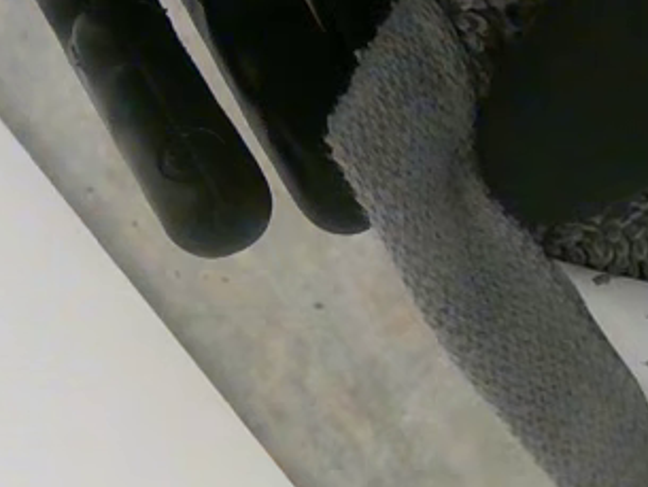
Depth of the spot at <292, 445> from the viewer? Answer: About 77 cm.
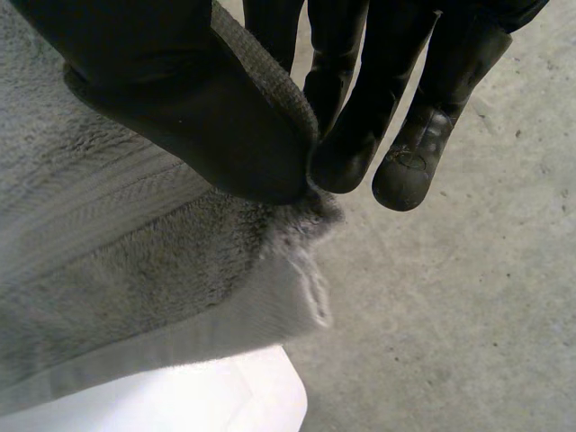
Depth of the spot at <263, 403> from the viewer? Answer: About 62 cm.
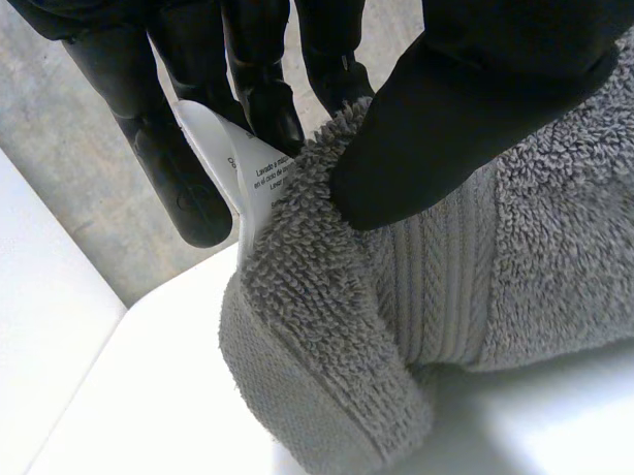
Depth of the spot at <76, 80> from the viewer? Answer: About 54 cm.
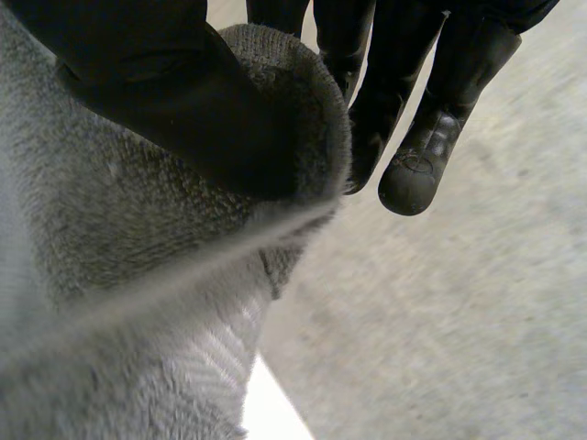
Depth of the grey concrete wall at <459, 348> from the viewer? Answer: About 64 cm.
